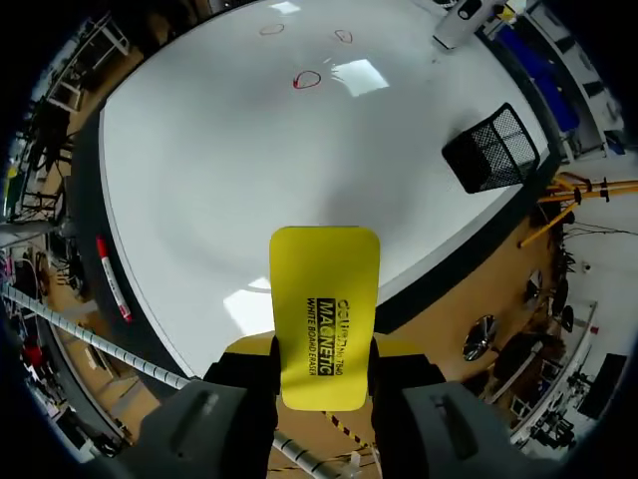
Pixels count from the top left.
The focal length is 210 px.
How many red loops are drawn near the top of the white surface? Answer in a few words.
Three red loops
Does the point at x=334, y=368 fall at a range of less than 20 centimetres from the camera?
yes
Tell me how far into the scene the yellow eraser @ x=325, y=309 sits, measured from the camera. (in cm) Answer in a sentence.
Along the camera's viewing axis, the yellow eraser @ x=325, y=309 is 9.0 centimetres out.
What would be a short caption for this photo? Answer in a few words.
Gripper holding a yellow eraser
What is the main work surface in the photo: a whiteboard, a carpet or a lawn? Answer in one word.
Whiteboard
